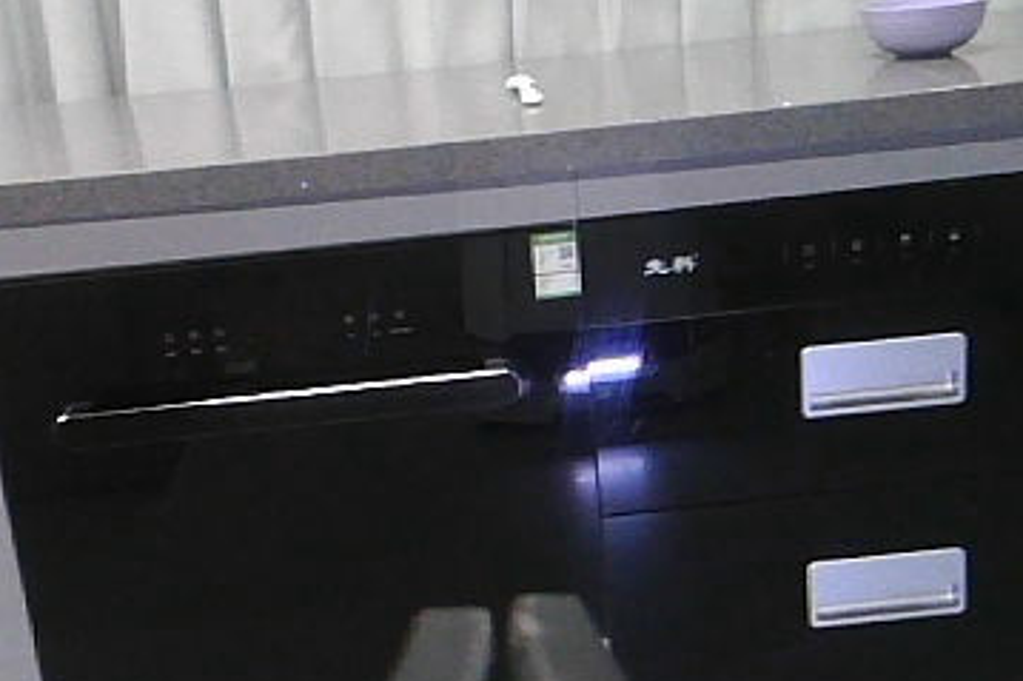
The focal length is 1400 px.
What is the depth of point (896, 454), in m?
1.417
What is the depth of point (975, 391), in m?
1.399
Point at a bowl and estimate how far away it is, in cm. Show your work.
Position in the image: (916, 24)
Opposite edges: (864, 24), (978, 24)
Size in pixels = 978 − 864 = 114 px
Actual size ≈ 11.4 cm
Distance = focal length × actual size / size in pixels = 1400 × 11.4 / 114 = 140.0 cm
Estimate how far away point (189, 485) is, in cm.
137.7
